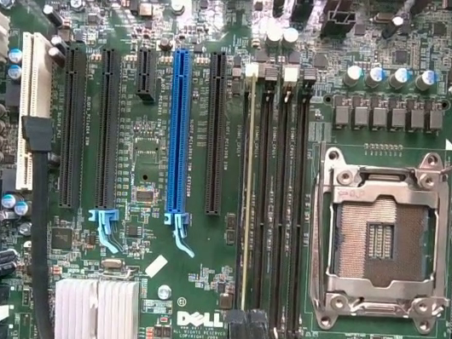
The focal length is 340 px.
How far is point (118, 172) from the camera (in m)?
0.195
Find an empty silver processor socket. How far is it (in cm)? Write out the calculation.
Position in the image: (383, 234)
Endpoints: (378, 316), (382, 167)
Apparent size = sqrt((382 - 378)^2 + (316 - 167)^2) = 149 px
Actual size: about 8.3 cm
Depth = focal length * actual size / apparent size = 340 * 8.3 / 149 = 18.9 cm
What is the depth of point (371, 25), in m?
0.191
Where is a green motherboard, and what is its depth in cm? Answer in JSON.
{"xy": [170, 282], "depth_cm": 19.3}
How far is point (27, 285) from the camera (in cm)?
19.5
